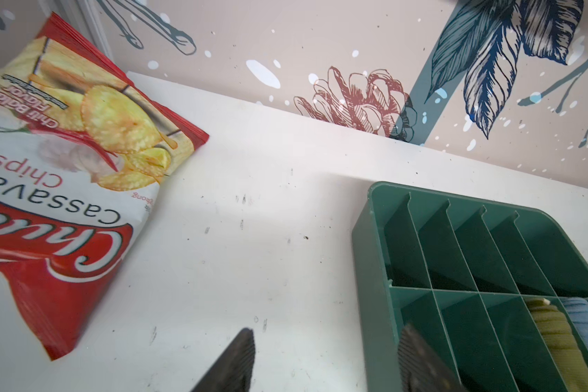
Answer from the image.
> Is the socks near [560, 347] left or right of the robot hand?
It's right for the socks near [560, 347].
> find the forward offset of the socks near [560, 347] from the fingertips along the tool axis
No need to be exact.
87 mm forward.
